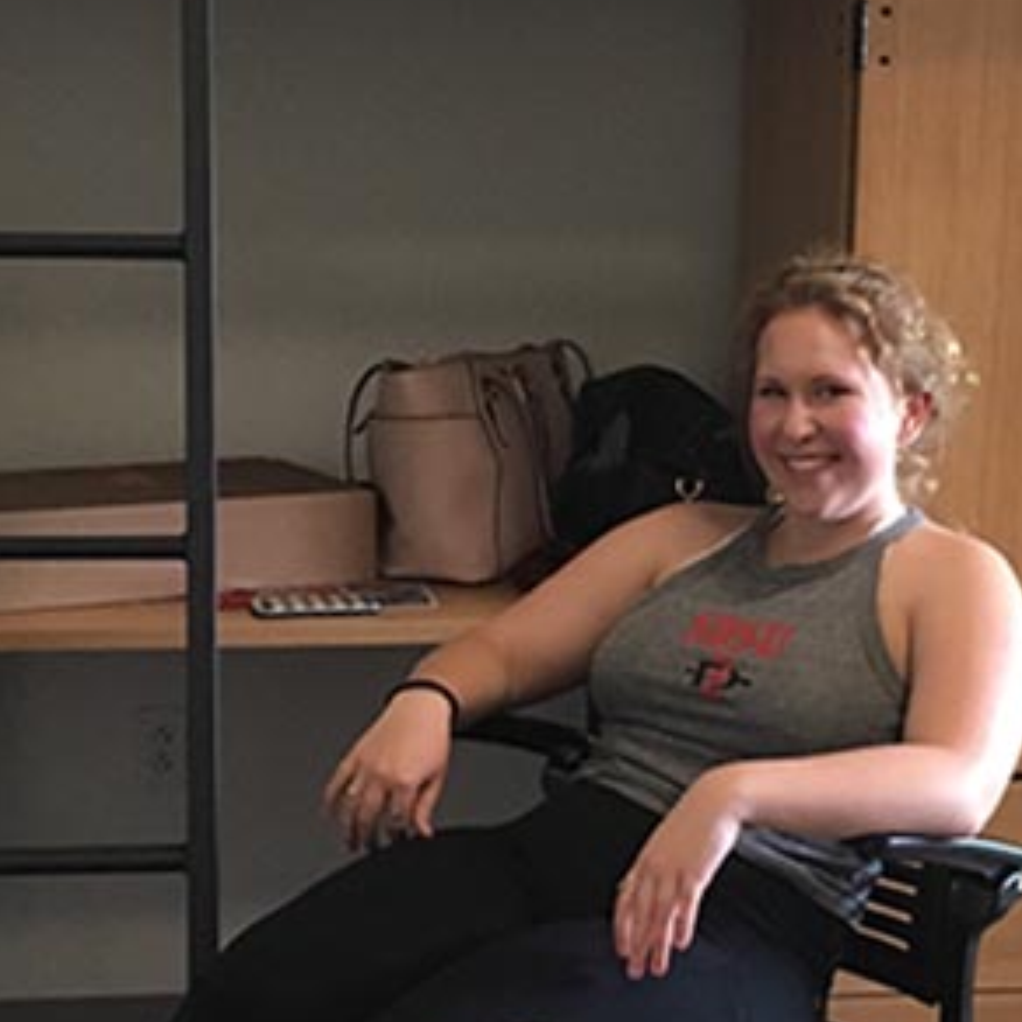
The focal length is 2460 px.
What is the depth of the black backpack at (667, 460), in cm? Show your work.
Endpoints: (552, 541), (762, 483)
Real span: about 26.8 cm
Span in the image = sqrt((762 - 552)^2 + (541 - 483)^2) = 218 px
Distance from the camera = focal length * real span / span in the image = 2460 * 26.8 / 218 = 302.4 cm
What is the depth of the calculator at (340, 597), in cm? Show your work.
Endpoints: (246, 607), (436, 595)
Real span: about 22.4 cm
Span in the image = sqrt((436 - 246)^2 + (607 - 595)^2) = 190 px
Distance from the camera = focal length * real span / span in the image = 2460 * 22.4 / 190 = 290.0 cm
